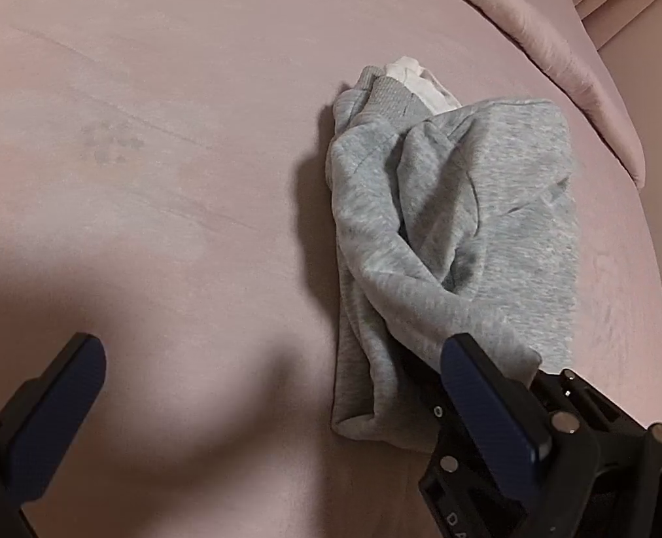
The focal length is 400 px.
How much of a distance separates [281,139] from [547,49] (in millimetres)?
645

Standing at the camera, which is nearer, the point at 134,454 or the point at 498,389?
the point at 498,389

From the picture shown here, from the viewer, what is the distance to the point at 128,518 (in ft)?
0.411

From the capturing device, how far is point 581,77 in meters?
0.627

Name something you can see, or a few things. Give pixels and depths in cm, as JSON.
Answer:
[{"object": "pink bed", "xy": [80, 121], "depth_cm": 16.1}]

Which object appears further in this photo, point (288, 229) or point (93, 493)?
point (288, 229)

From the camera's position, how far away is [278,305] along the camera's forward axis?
0.192 m

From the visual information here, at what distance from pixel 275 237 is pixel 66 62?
6.02 inches

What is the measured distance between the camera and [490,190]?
195 mm

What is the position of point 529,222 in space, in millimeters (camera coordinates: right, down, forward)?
(123, -25, 227)

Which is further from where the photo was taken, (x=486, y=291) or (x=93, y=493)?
(x=486, y=291)

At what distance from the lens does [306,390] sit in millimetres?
186

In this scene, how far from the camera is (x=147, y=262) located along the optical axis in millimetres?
164

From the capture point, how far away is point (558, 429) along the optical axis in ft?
0.238

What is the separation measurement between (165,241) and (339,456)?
0.437 feet

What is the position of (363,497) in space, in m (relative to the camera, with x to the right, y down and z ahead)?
(0.020, 0.119, 0.186)

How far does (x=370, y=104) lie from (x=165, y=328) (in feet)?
0.569

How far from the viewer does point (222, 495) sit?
0.150 meters
